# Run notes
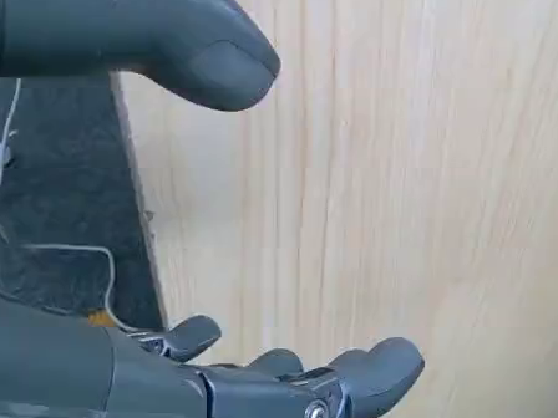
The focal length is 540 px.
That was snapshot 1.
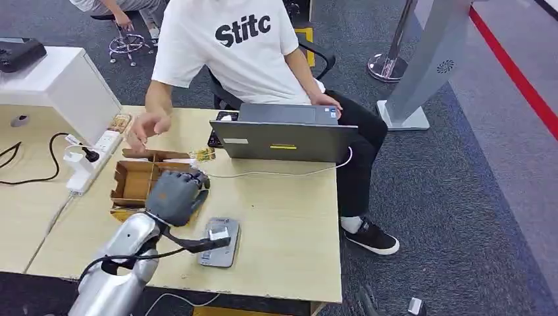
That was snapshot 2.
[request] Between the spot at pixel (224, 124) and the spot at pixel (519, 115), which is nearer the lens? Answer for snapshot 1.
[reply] the spot at pixel (224, 124)
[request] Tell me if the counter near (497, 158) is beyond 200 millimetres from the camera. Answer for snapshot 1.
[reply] yes
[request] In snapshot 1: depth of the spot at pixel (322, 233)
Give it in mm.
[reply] 265 millimetres
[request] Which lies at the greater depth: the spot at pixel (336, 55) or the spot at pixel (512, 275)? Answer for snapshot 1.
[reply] the spot at pixel (512, 275)
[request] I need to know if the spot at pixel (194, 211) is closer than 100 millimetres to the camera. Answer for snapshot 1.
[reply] no
